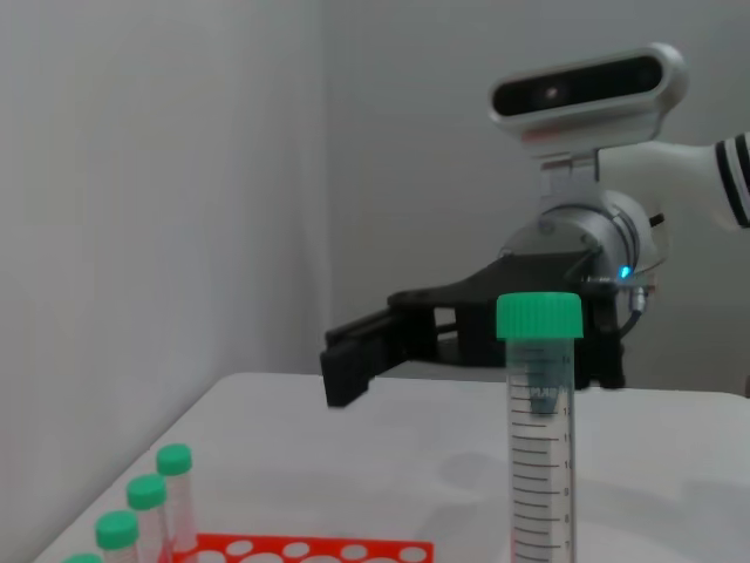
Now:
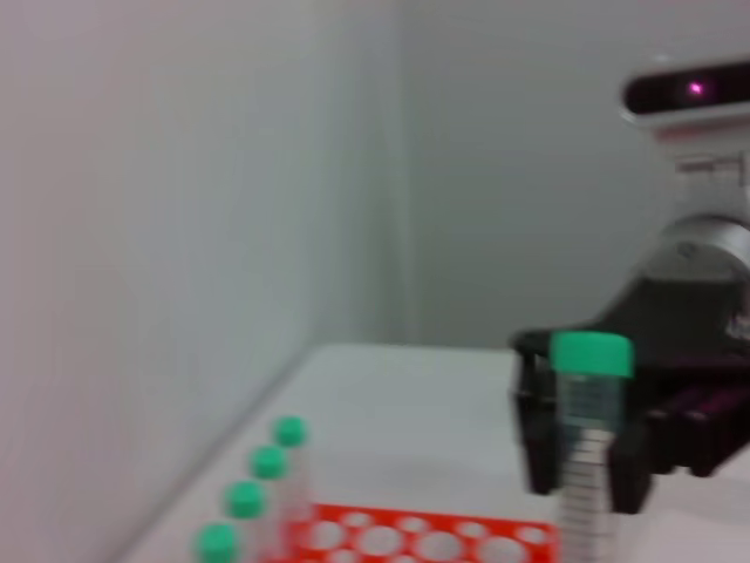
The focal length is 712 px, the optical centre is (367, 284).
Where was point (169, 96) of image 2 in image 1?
[49, 112]
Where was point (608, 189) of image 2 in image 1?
[500, 217]
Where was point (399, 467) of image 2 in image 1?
[287, 492]
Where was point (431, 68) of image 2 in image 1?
[332, 96]
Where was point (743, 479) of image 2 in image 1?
[616, 494]
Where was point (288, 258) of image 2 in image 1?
[181, 281]
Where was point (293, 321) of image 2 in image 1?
[185, 346]
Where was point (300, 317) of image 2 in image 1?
[193, 341]
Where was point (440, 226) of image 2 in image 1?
[341, 251]
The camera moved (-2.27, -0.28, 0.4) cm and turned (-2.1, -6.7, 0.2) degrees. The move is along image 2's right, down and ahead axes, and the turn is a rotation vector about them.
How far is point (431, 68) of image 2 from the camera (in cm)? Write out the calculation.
In image 1: (332, 96)
Lens distortion: small
With the camera's turn undone = (332, 96) rotated by (2.1, 6.7, -0.2) degrees = (415, 68)
Disparity in x = 415 - 431 = -16 px
Pixels from centre = 415 - 367 = 48 px
Depth = (focal length * move right - pixels from centre * move ahead) / disparity = (712 * (-2.27) - 48 * 0.4) / (-16) = (-1616.24 - 19.2) / (-16) = -1635.44 / (-16) = 102.2 cm
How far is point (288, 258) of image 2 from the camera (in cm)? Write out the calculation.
In image 1: (181, 281)
Lens distortion: small
With the camera's turn undone = (181, 281) rotated by (2.1, 6.7, -0.2) degrees = (268, 256)
Disparity in x = 268 - 288 = -20 px
Pixels from centre = 268 - 367 = -99 px
Depth = (focal length * move right - pixels from centre * move ahead) / disparity = (712 * (-2.27) - (-99) * 0.4) / (-20) = (-1616.24 - (-39.6)) / (-20) = -1576.64 / (-20) = 78.8 cm
